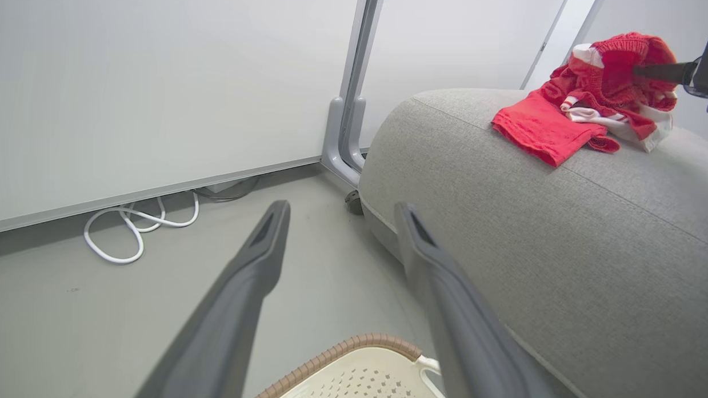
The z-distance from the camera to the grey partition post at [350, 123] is 75.2 centimeters.
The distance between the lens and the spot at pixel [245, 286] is 7.2 centimeters.
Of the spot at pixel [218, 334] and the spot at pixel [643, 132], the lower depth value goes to the spot at pixel [218, 334].
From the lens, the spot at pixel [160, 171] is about 50.5 centimeters away.
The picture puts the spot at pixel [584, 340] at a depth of 30.2 centimeters.
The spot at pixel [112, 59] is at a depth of 37.0 centimeters.
